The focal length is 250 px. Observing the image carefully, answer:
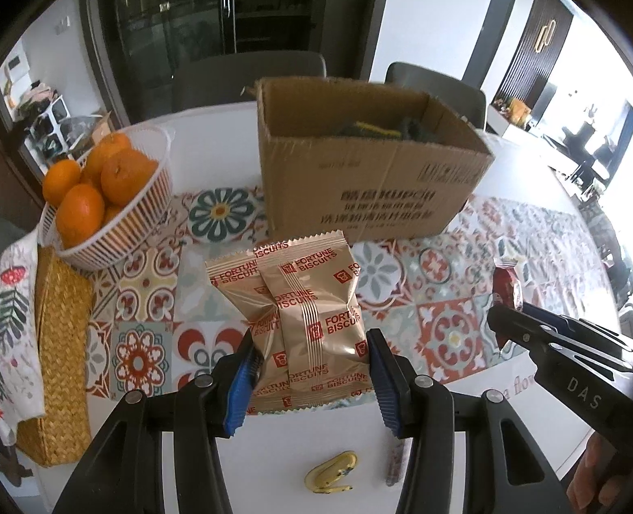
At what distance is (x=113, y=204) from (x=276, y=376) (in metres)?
0.28

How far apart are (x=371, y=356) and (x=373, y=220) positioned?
18.7 centimetres

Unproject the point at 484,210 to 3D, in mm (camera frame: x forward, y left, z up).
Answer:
(374, -303, 88)

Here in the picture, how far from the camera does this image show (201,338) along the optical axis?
0.23m

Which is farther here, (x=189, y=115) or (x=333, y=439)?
(x=189, y=115)

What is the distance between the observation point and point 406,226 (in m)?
0.28

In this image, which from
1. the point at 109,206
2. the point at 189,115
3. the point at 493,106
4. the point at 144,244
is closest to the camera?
the point at 109,206

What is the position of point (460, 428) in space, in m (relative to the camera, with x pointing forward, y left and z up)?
(0.059, -0.049, -0.056)

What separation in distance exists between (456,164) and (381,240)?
14.2 centimetres

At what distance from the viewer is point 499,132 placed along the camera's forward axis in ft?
5.90

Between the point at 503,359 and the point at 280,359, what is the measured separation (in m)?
0.32

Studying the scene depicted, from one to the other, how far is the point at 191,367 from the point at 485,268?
0.41 m

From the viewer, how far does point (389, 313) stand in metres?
0.27

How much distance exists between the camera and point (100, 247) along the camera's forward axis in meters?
0.22

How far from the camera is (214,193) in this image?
1.085 ft

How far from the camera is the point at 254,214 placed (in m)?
0.32

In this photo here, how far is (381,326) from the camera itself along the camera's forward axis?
25.8 centimetres

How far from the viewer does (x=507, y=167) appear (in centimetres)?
47.8

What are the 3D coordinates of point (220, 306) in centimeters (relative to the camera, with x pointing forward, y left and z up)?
(25.3, 10.4, -5.3)

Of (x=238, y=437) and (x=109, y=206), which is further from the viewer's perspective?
(x=109, y=206)

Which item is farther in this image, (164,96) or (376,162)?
(164,96)

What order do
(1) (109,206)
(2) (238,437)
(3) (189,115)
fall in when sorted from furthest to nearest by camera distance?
(3) (189,115) → (1) (109,206) → (2) (238,437)

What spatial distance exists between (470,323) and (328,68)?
1.59 metres
